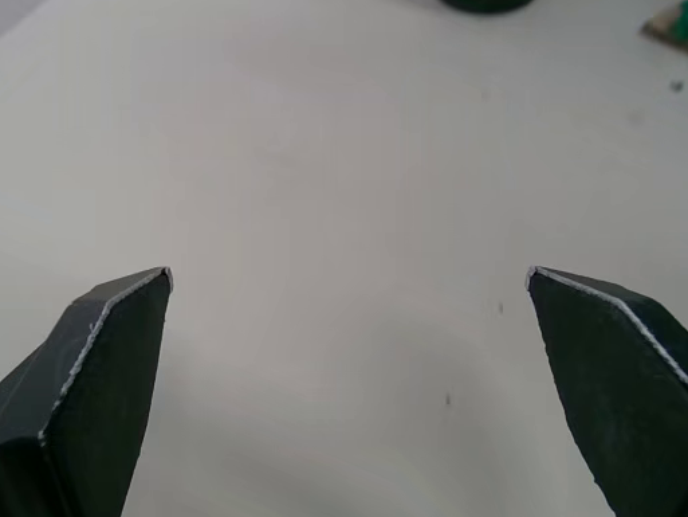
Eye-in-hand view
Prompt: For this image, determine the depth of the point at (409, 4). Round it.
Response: 24 centimeters.

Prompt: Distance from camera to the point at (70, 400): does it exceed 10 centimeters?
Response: No.

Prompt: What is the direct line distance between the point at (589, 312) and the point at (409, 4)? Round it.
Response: 20 centimeters.

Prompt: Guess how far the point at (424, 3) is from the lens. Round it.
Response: 24 centimeters.

